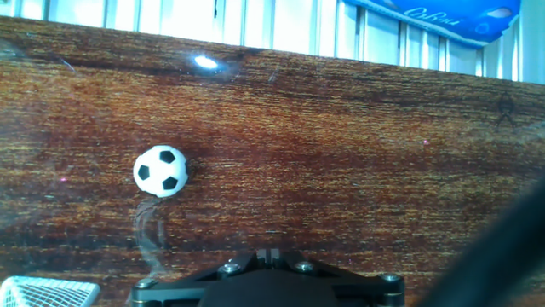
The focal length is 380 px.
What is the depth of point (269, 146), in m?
0.30
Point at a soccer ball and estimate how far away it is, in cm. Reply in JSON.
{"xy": [159, 171], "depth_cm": 24.9}
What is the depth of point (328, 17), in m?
0.33
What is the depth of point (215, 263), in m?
0.29
